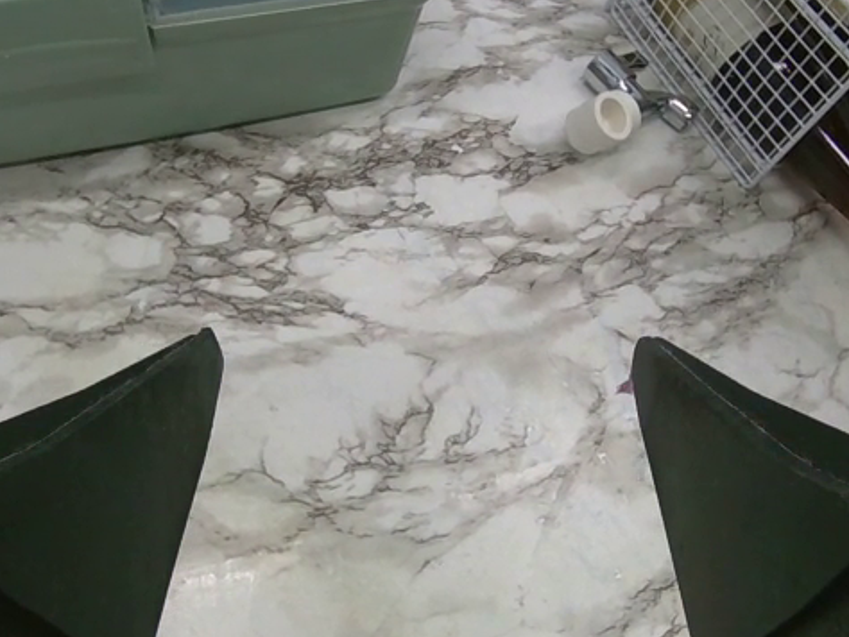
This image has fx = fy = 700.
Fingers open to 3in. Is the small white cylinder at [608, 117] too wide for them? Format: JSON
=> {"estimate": false}
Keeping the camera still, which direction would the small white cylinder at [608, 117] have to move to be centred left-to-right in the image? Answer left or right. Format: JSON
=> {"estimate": "left"}
